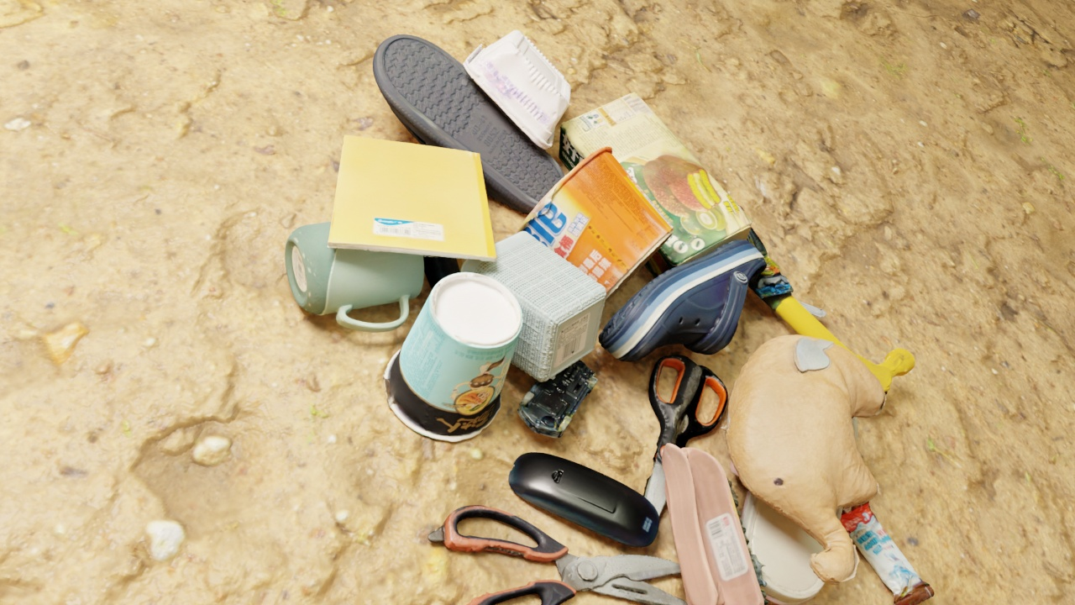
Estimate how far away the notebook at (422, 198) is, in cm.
73.7
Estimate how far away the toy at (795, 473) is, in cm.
67.2
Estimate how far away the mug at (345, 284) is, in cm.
70.4
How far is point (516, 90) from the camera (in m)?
0.898
